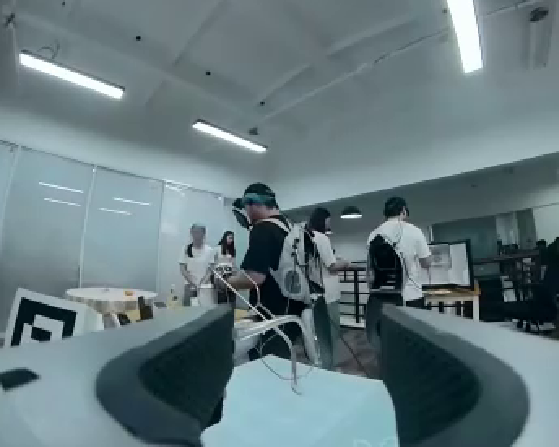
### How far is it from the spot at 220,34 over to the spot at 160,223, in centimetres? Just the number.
313.2

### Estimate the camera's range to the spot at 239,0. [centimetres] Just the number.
197.2

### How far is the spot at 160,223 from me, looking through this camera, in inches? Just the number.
163.1

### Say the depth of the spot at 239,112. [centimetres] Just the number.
392.0

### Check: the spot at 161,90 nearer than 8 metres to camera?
Yes

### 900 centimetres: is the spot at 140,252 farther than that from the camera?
No

